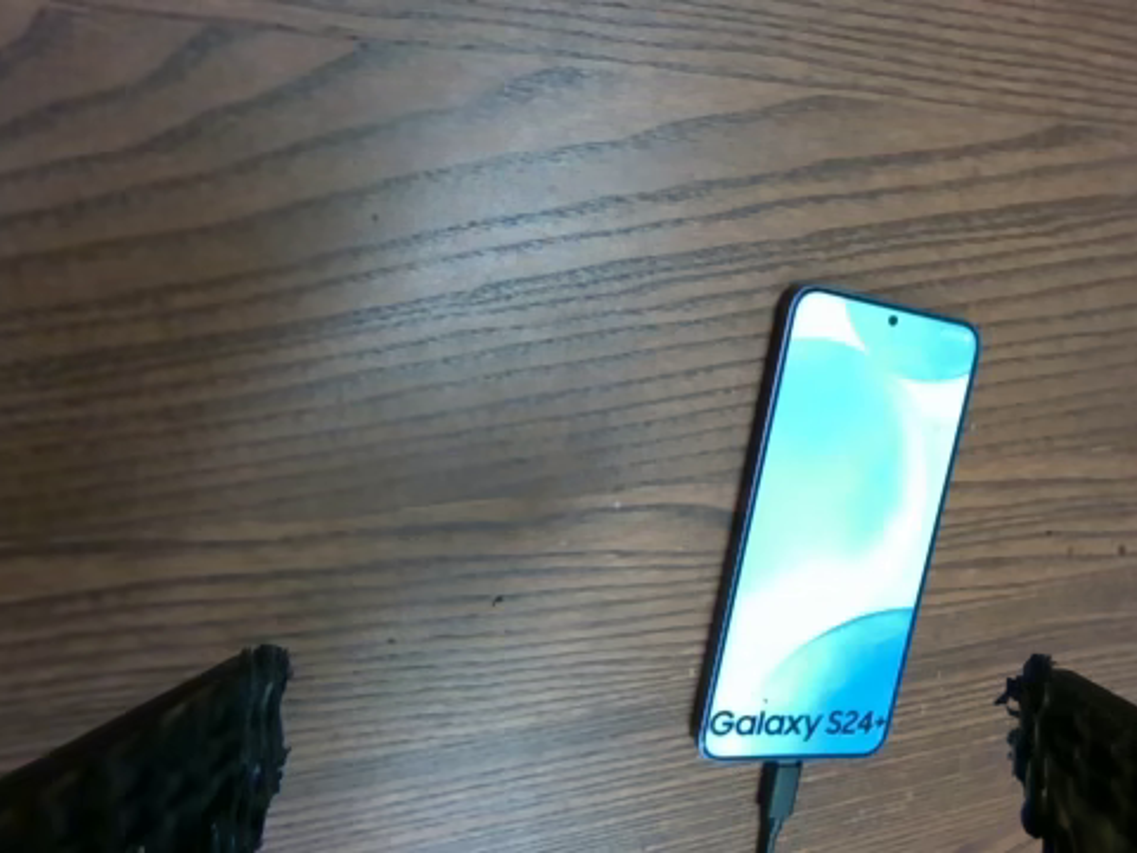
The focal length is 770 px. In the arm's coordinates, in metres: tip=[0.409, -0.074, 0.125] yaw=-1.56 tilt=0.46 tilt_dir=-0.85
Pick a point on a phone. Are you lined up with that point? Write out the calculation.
Phone: pixel (875, 358)
Where the gripper would land: (486, 474)
Offset right in the image: about 0.121 m
Offset up in the image: about 0.033 m
Image right, in the arm's axes = (cos(yaw), sin(yaw)) = (cos(-1.56), sin(-1.56)) = (0.011, -1.000)
Image up, in the arm's axes = (-sin(yaw), cos(yaw)) = (1.000, 0.011)
Move = offset right * image right + offset up * image up = 0.121 * (0.011, -1.000) + 0.033 * (1.000, 0.011) = (0.034, -0.121) m
Goal = tip + move = (0.409, -0.074) + (0.034, -0.121) = (0.443, -0.195) m
Distance to move = sqrt(0.034^2 + (-0.121)^2) = 0.126 m
Lined up (within 0.02 m)? 0.126 >= 0.02, so no
